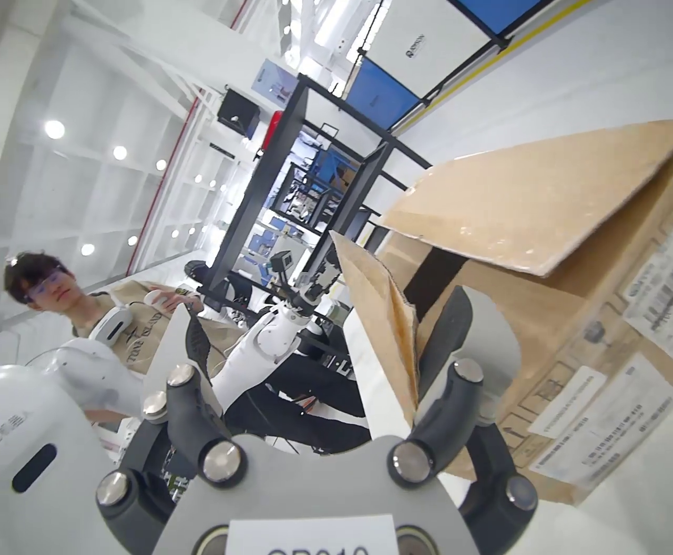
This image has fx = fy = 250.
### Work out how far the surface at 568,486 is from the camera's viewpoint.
~18.5 centimeters

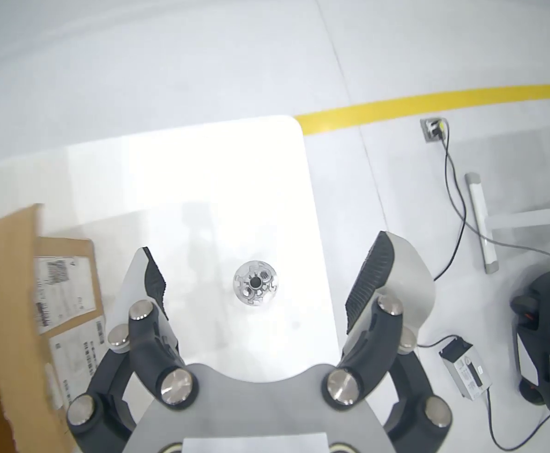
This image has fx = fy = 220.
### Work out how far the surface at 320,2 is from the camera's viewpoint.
~100.9 centimeters

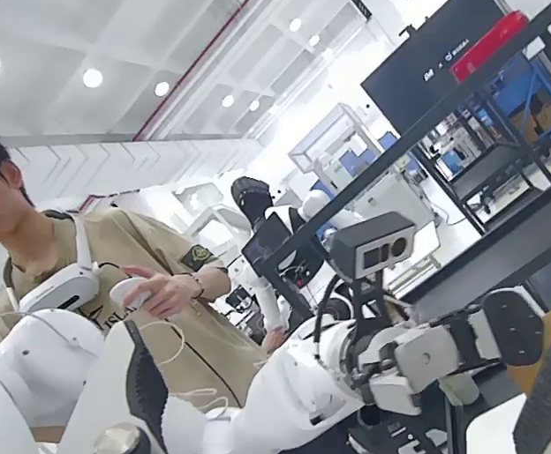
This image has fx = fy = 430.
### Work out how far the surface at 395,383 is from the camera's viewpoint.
~29.6 centimeters

